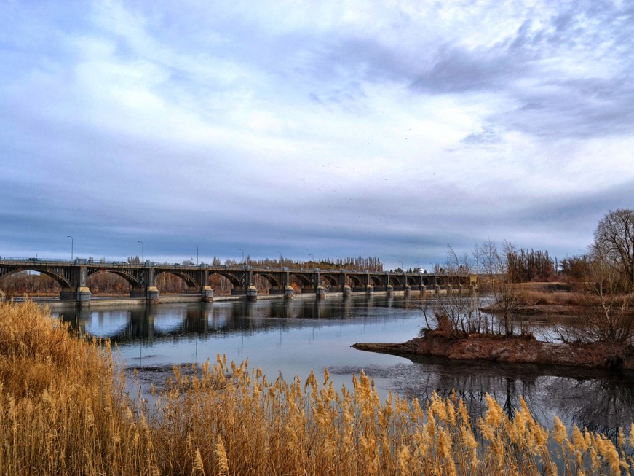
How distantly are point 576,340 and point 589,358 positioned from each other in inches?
102

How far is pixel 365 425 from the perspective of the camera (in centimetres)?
869

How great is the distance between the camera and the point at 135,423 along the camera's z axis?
28.4ft

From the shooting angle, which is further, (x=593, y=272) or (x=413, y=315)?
(x=413, y=315)

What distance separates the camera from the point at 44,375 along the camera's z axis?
12776 millimetres

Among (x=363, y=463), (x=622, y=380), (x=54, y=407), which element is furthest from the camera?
(x=622, y=380)

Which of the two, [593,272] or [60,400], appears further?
[593,272]

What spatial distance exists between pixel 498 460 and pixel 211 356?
1092 inches

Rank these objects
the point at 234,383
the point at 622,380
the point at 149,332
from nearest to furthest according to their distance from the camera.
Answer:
1. the point at 234,383
2. the point at 622,380
3. the point at 149,332

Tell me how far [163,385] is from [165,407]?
11.7m

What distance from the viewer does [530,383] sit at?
2309 cm

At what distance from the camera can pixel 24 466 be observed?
288 inches

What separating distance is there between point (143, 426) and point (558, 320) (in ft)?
105

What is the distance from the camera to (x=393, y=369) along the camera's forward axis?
26.5 meters

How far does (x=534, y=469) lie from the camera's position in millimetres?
6294

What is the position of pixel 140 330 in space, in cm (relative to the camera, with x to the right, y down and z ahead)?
(-1883, 989, 5282)

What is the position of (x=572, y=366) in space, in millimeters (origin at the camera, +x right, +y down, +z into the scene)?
(14112, 7081, 27196)

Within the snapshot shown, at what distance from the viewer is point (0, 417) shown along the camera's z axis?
816cm

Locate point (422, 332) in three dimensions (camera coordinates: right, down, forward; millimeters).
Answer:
(7495, 6675, 35002)

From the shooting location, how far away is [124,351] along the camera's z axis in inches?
1390

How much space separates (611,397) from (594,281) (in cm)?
1139

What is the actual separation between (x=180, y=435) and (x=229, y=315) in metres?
64.9

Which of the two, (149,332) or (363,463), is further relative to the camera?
(149,332)
